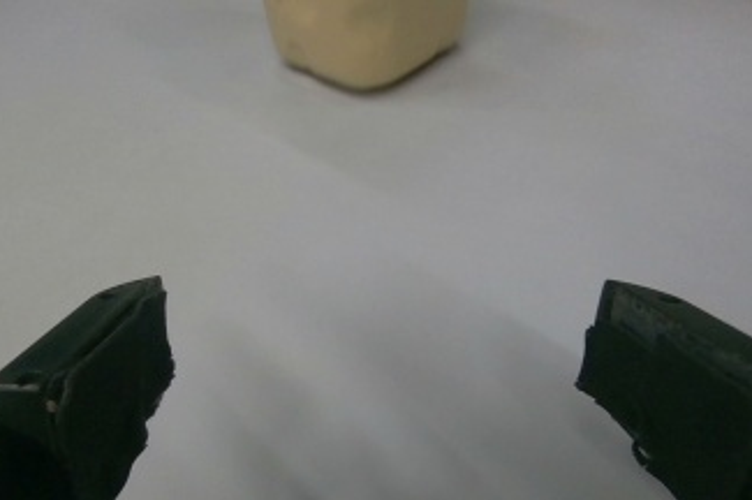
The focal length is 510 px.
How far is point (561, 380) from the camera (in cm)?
13.9
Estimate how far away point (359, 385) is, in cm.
14.6
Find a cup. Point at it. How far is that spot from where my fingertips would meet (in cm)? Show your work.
Where the fingertips would meet: pixel (365, 306), depth ≈ 11.2 cm
Cup: pixel (369, 40), depth ≈ 22.1 cm
Forward = object depth − fingertip depth = 22.1 − 11.2 = 10.9 cm
Right of the fingertips ≈ 1.0 cm
Down from the fingertips ≈ -11.1 cm
Total distance = √(forward² + right² + down²) = √(10.9² + 1.0² + (-11.1)²) = 15.6 cm
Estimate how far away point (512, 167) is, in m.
0.20
